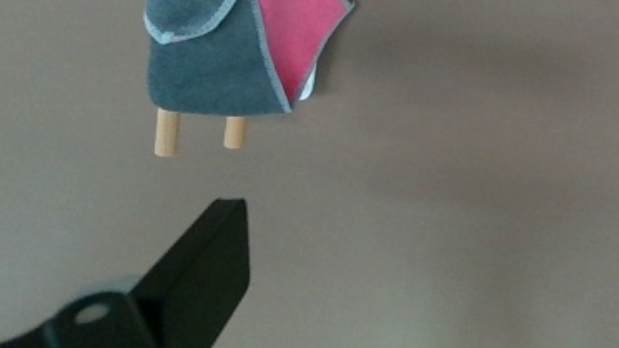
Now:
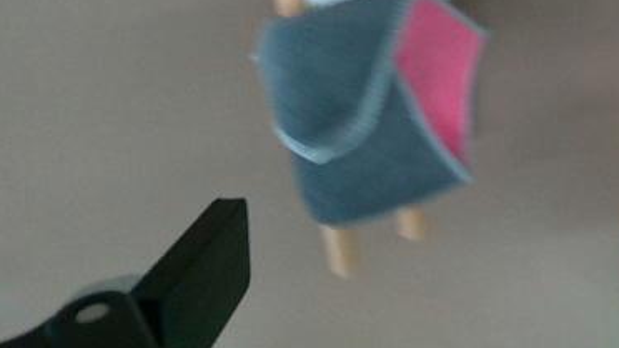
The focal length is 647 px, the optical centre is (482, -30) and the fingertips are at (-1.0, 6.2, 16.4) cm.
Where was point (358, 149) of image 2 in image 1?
[202, 49]
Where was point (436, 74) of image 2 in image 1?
[295, 21]
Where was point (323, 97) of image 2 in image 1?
out of view
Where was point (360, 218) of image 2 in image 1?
[189, 112]
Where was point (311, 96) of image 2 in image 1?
out of view
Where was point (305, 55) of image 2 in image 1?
out of view
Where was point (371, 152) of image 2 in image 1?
[213, 57]
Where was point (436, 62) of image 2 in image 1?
[298, 11]
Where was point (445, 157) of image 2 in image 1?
[276, 87]
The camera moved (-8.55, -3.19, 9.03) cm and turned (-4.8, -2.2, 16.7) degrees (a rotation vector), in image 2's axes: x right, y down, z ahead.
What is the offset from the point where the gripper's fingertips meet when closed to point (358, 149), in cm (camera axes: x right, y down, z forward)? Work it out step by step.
Match in image 1: (202, 49)
Lens distortion: small
Corrected for the turn = (202, 49) rotated by (4.8, 2.2, -16.7) degrees = (259, 66)
Disparity in x = 259 − 358 = -99 px
Pixels from centre = 259 − 482 = -223 px
Depth = (focal length × move right − pixels from centre × move ahead) / disparity = (647 × (-8.55) − (-223) × 9.03) / (-99) = (-5531.85 − (-2013.69)) / (-99) = -3518.16 / (-99) = 35.5 cm
Right of the camera = (x − centre x) × depth / focal length = (358 − 482) × 35.5 / 647 = -6.8 cm
Down from the camera = (y − centre y) × depth / focal length = (149 − (-30)) × 35.5 / 647 = 9.8 cm
Offset = (right, down, depth) − fingertips = (-6.8, 9.8, 35.5) − (-1.0, 6.2, 16.4) = (-5.8, 3.6, 19.1) cm
Between the fingers? no
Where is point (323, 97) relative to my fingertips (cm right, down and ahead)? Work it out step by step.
Match in image 1: out of view, so can't triangulate
Depth ≈ 33.7 cm
Right of the camera = (x − centre x) × depth / focal length = (323 − 482) × 33.7 / 647 = -8.3 cm
Down from the camera = (y − centre y) × depth / focal length = (97 − (-30)) × 33.7 / 647 = 6.6 cm
Offset = (right, down, depth) − fingertips = (-8.3, 6.6, 33.7) − (-1.0, 6.2, 16.4) = (-7.3, 0.4, 17.3) cm
Between the fingers? no
